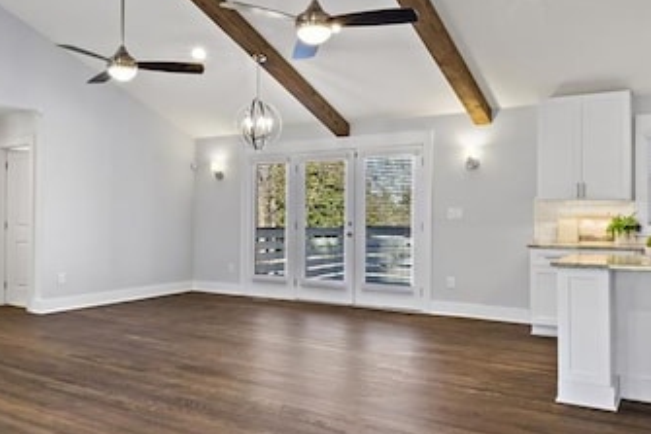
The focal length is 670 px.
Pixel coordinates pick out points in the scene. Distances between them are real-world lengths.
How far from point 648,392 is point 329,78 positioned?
469 cm

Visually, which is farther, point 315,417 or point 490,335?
point 490,335

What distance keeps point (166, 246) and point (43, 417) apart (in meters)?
5.80

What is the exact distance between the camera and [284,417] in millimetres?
3999

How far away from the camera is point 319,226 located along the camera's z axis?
9.12m

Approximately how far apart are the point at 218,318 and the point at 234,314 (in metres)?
0.33

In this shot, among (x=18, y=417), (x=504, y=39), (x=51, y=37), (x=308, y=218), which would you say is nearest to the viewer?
(x=18, y=417)

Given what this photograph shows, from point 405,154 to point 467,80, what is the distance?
1.68 m

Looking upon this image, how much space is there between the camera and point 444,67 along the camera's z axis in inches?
261

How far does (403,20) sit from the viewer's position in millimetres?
4415

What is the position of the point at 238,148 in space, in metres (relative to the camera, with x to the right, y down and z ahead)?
(-1.30, -1.01, 9.72)

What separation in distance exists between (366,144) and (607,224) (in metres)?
3.05

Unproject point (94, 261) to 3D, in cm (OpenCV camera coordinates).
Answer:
(-299, 57, 841)

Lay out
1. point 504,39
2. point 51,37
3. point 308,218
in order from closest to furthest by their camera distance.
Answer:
point 504,39
point 51,37
point 308,218

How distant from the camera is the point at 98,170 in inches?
332

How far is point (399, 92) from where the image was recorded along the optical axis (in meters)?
7.71

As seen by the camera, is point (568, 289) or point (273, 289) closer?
point (568, 289)

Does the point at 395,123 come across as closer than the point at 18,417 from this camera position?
No

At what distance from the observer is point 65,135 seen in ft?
26.2

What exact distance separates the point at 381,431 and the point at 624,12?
4.06m

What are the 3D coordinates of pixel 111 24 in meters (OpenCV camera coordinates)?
(-2.39, -2.15, 7.24)

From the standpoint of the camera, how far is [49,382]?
468cm

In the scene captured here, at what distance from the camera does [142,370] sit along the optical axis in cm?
507
